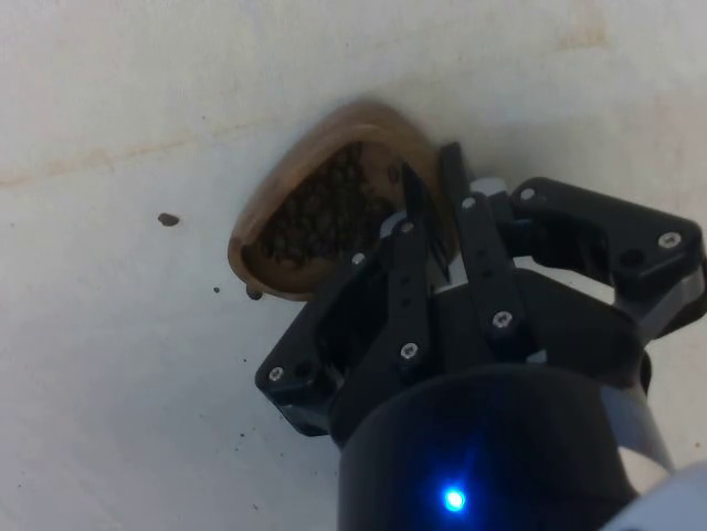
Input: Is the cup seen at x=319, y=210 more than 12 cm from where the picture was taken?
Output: yep
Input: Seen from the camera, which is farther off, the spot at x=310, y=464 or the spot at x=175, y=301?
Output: spot at x=310, y=464
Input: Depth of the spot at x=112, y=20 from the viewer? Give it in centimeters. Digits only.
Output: 24.7
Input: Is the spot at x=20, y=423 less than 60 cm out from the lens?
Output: yep
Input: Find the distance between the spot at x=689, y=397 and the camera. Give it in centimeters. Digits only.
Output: 32.1
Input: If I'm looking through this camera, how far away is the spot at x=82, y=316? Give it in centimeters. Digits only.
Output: 34.6
